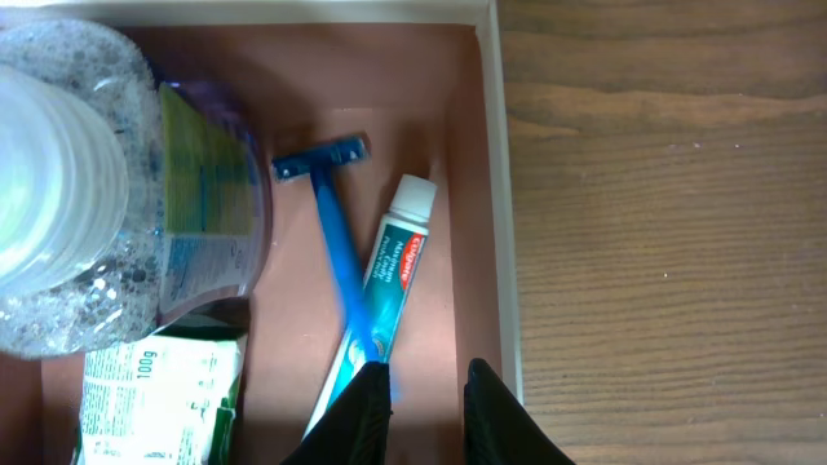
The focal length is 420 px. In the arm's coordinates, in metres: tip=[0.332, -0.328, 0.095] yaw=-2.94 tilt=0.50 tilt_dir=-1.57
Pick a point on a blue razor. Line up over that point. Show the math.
Blue razor: pixel (334, 246)
Spot straight below the gripper: (394, 319)
Gap right in the image ≈ -0.026 m
Gap up in the image ≈ 0.031 m
Image right, in the arm's axes = (cos(yaw), sin(yaw)) = (cos(-2.94), sin(-2.94)) = (-0.980, -0.200)
Image up, in the arm's axes = (-sin(yaw), cos(yaw)) = (0.200, -0.980)
Move = gap right · image right + gap up · image up = -0.026 · (-0.980, -0.200) + 0.031 · (0.200, -0.980) = (0.032, -0.025) m
New position = tip + move = (0.332, -0.328) + (0.032, -0.025) = (0.364, -0.353) m
Distance to move = √(0.032² + (-0.025)²) = 0.041 m
Lined up to begin with (within 0.02 m)? 0.041 ≥ 0.02, so no
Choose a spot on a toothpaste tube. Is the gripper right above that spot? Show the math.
Toothpaste tube: pixel (397, 270)
Spot straight below the gripper: (394, 319)
Gap right in the image ≈ 0.001 m
Gap up in the image ≈ 0.021 m
Image right, in the arm's axes = (cos(yaw), sin(yaw)) = (cos(-2.94), sin(-2.94)) = (-0.980, -0.200)
Image up, in the arm's axes = (-sin(yaw), cos(yaw)) = (0.200, -0.980)
Move = gap right · image right + gap up · image up = 0.001 · (-0.980, -0.200) + 0.021 · (0.200, -0.980) = (0.003, -0.021) m
New position = tip + move = (0.332, -0.328) + (0.003, -0.021) = (0.335, -0.349) m
Distance to move = √(0.003² + (-0.021)²) = 0.021 m
Lined up (within 0.02 m)? 0.021 ≥ 0.02, so no
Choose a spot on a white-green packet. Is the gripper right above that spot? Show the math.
White-green packet: pixel (154, 395)
Spot straight below the gripper: (394, 319)
Gap right in the image ≈ -0.092 m
Gap up in the image ≈ -0.027 m
Image right, in the arm's axes = (cos(yaw), sin(yaw)) = (cos(-2.94), sin(-2.94)) = (-0.980, -0.200)
Image up, in the arm's axes = (-sin(yaw), cos(yaw)) = (0.200, -0.980)
Move = gap right · image right + gap up · image up = -0.092 · (-0.980, -0.200) + (-0.027) · (0.200, -0.980) = (0.085, 0.045) m
New position = tip + move = (0.332, -0.328) + (0.085, 0.045) = (0.417, -0.283) m
Distance to move = √(0.085² + 0.045²) = 0.096 m
Lined up (within 0.02 m)? 0.096 ≥ 0.02, so no
